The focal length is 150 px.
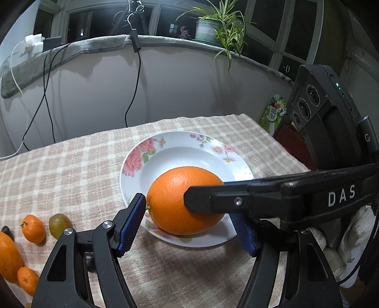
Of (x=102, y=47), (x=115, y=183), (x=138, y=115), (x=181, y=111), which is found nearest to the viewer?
(x=115, y=183)

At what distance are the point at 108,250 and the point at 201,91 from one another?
0.520m

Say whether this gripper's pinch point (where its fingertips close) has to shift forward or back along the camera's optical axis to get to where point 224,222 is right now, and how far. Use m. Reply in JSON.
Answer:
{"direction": "forward", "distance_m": 0.019}

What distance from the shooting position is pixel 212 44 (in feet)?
1.255

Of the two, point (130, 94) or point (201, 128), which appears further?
point (130, 94)

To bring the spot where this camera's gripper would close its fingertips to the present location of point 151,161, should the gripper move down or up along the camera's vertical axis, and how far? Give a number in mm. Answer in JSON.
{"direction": "up", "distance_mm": 29}

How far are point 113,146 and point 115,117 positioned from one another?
218 mm

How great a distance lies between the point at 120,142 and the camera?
0.809 feet

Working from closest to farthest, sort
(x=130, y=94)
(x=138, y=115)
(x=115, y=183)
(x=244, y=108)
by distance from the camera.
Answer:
(x=115, y=183) < (x=130, y=94) < (x=138, y=115) < (x=244, y=108)

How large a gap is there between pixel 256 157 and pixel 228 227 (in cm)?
19.1

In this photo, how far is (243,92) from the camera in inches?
22.25

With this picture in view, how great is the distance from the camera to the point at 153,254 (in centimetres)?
12.9

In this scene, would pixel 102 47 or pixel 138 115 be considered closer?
pixel 102 47

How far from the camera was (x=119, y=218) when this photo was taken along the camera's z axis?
0.260 ft

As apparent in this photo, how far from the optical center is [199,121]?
35.1 centimetres

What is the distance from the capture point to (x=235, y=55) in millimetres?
415

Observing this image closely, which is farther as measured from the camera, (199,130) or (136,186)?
(199,130)

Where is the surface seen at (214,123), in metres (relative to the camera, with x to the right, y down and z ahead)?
(0.070, -0.086, 0.358)

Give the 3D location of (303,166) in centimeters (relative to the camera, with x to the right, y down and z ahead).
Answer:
(30.0, 2.2, 28.4)

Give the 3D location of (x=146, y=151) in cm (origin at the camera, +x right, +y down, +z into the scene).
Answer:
(-5.8, -0.9, 20.5)

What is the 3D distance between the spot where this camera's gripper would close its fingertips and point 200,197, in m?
0.040

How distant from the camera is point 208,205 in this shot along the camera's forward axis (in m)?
0.088

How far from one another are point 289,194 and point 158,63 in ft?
1.416

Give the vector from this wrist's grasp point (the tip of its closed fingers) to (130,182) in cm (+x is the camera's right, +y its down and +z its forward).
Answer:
(-6.5, -0.5, 3.0)

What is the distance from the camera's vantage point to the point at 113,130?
0.901 feet

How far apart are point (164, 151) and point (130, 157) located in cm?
5.8

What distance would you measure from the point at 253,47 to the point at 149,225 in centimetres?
180.5
